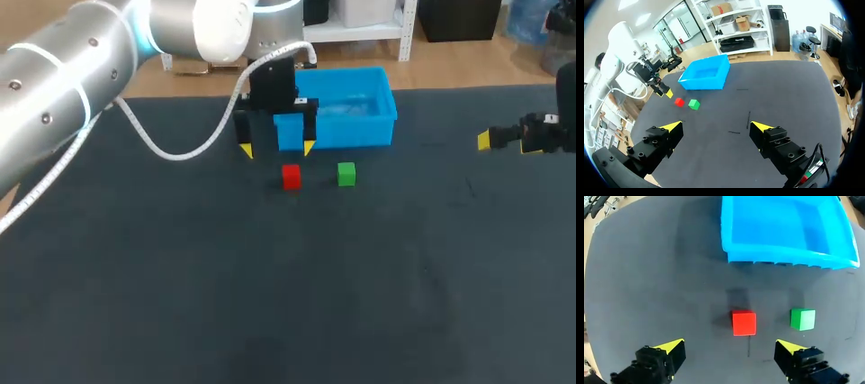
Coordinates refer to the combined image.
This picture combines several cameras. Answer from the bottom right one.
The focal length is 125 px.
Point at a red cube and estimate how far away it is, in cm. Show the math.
Location: (745, 323)
Edge pixels: (731, 323), (756, 323)
Size in the image = 756 - 731 = 25 px
Real size ≈ 3.2 cm
Distance from the camera = focal length · real size / size in the image = 125 · 3.2 / 25 = 16.0 cm
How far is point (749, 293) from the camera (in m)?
0.18
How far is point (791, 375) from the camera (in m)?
0.07
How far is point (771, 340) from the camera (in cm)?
18.4
